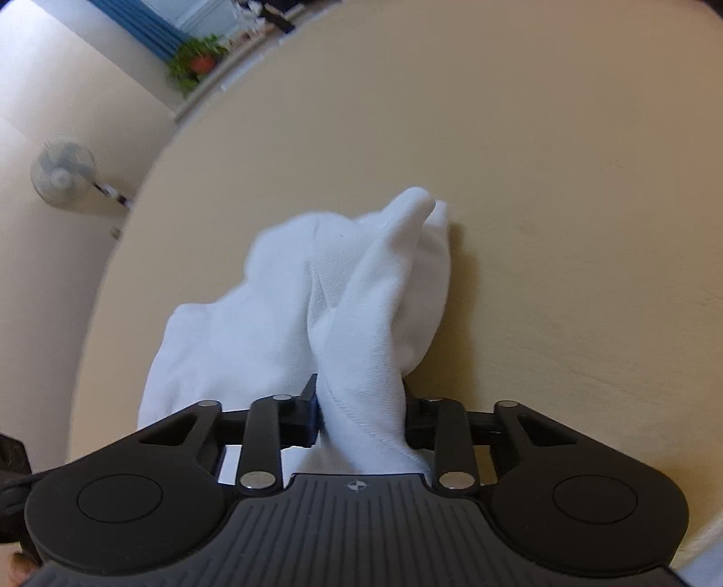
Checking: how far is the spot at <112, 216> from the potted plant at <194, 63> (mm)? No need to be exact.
1182
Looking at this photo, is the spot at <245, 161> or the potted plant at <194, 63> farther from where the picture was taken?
potted plant at <194, 63>
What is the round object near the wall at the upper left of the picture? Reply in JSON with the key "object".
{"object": "fan"}
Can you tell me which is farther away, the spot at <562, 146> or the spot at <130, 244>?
spot at <130, 244>
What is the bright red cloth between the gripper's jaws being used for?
The cloth between the jaws is white, not red, and it is simply being held, with no use shown.
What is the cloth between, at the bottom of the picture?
The two black gripper jaws
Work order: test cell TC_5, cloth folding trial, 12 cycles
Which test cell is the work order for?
TC_5
